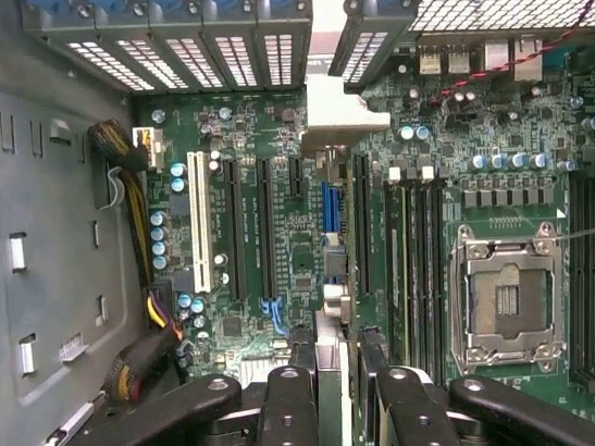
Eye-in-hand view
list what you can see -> A black gripper, a card-like part, a green motherboard, a CPU socket, expansion slots, memory slots, cables and a grey metal case.
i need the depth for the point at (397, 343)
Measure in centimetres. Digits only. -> 27.9
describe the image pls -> A black robot gripper is reaching down into an open computer case, holding a card-like part over a green circuit board with slots, connectors and a metal-framed CPU socket.
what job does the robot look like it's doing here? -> Inserting or removing a computer card
